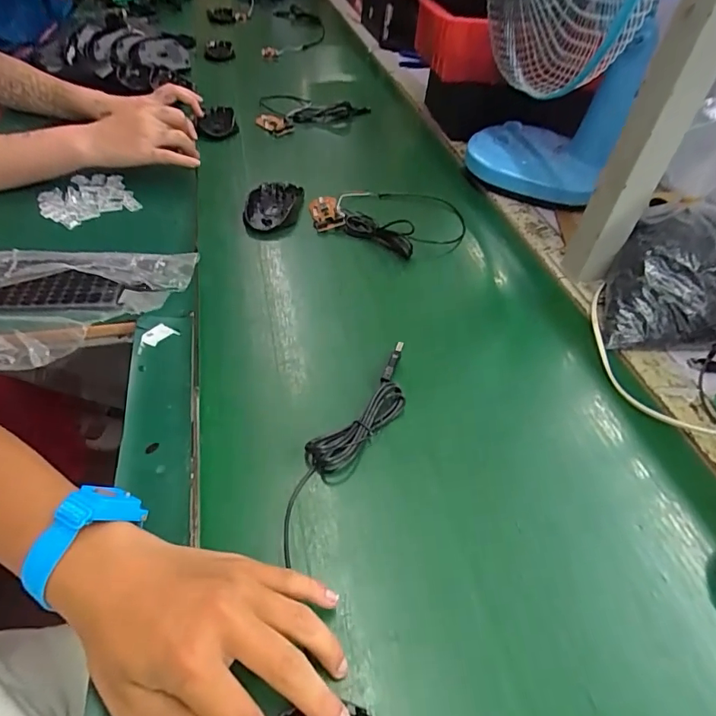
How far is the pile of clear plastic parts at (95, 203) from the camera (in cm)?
59.3
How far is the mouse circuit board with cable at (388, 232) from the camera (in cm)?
61.8
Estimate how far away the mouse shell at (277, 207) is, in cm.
62.7
